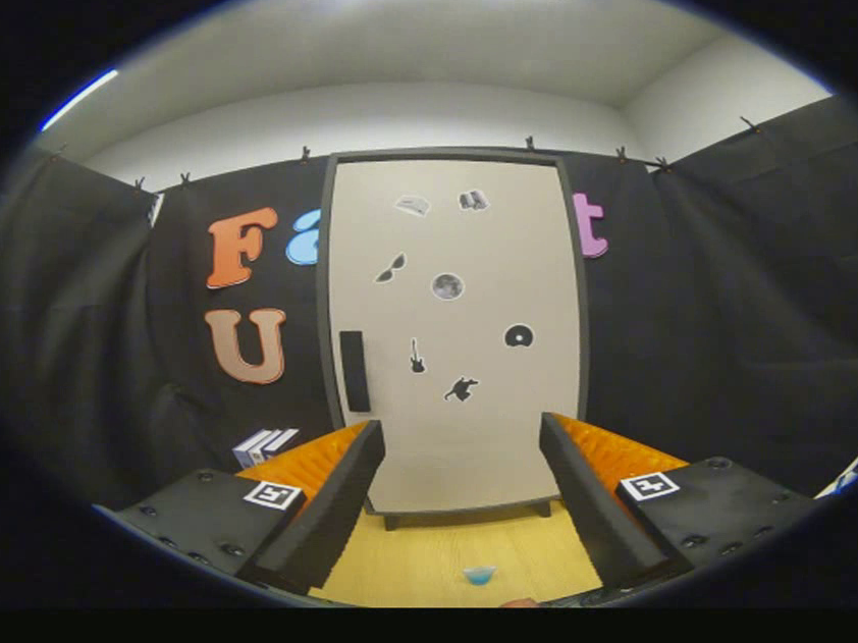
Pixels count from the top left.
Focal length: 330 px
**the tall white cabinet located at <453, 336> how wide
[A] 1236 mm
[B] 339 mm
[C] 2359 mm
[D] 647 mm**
B

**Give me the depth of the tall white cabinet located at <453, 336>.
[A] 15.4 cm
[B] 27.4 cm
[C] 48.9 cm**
C

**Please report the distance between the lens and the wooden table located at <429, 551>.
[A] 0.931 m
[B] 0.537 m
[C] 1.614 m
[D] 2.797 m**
B

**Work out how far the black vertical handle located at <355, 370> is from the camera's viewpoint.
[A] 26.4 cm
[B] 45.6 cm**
B

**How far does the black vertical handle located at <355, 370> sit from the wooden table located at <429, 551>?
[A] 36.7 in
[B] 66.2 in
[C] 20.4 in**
C

